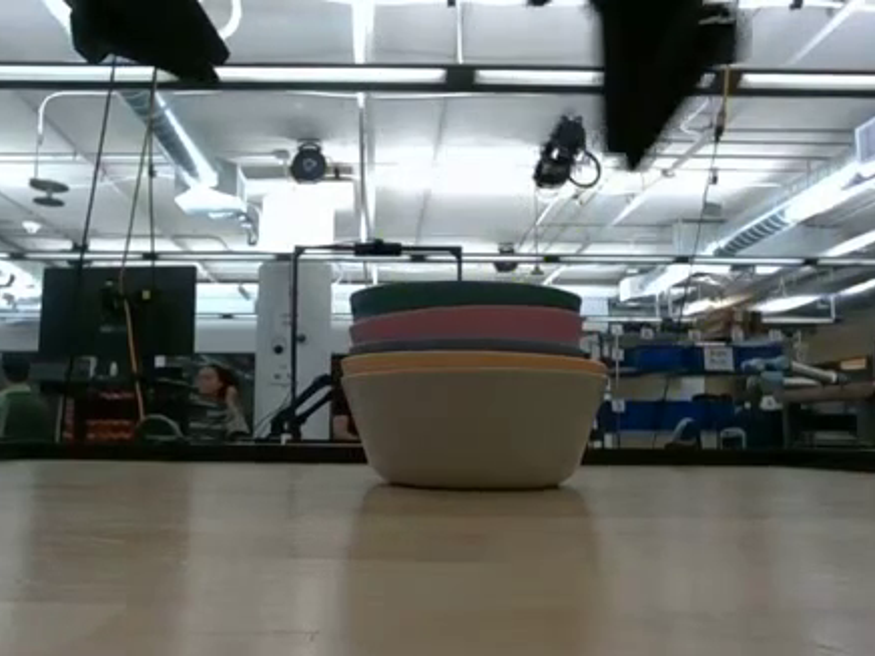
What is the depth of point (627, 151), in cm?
33.2
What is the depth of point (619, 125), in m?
0.299
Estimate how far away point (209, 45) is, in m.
0.410
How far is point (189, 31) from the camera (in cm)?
40.1
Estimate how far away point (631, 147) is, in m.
0.331
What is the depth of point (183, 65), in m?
0.451
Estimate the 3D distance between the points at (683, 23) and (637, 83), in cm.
2.8
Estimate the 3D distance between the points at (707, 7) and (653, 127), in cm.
8.4
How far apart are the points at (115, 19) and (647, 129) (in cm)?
35.2
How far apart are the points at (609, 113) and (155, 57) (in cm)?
31.1
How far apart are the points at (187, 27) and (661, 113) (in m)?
0.280
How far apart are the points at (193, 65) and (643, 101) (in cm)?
30.8
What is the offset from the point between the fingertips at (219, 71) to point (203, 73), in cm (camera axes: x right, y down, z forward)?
-1.5, -0.5, 1.5
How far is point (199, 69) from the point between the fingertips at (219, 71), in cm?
2.4
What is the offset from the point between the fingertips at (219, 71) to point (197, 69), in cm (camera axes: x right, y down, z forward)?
-1.9, -0.7, 1.4
